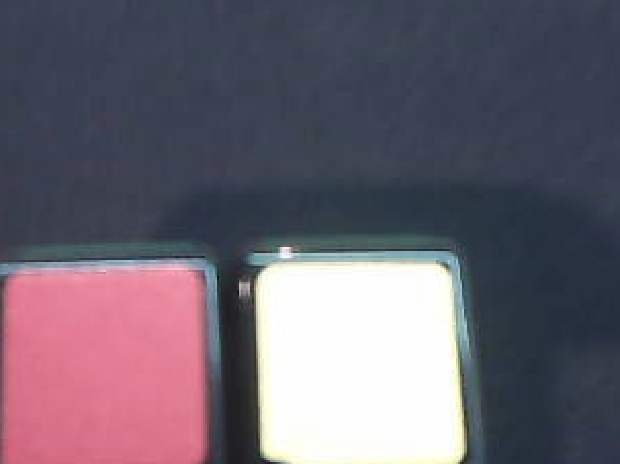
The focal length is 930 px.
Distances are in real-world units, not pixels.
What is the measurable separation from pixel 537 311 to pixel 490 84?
0.04m

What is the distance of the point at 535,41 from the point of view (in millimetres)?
179

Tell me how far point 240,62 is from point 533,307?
7.2 centimetres

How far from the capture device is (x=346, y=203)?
174 millimetres

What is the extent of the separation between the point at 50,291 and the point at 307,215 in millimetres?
98

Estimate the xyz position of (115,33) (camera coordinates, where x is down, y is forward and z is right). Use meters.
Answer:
(-0.041, 0.189, -0.040)

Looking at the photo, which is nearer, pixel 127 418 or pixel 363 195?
pixel 127 418

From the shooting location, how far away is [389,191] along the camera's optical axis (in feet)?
0.57

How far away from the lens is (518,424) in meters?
0.16

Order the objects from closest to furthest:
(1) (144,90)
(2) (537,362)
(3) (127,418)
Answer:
(3) (127,418)
(2) (537,362)
(1) (144,90)

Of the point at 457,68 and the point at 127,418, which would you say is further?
the point at 457,68

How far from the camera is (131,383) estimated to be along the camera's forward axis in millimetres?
83

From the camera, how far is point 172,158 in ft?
0.59

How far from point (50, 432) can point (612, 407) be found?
4.20 inches

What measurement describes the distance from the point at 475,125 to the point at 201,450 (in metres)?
0.11

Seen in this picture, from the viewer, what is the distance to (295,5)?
0.19m

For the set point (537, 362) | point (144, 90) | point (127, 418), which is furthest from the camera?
point (144, 90)

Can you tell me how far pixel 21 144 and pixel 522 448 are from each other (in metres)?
0.11

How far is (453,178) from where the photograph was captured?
0.17 meters

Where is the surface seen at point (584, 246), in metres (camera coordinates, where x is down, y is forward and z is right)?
(0.002, 0.168, 0.047)

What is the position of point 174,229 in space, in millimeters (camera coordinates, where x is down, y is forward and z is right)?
(0, 176, -26)

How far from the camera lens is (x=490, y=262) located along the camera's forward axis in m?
0.17
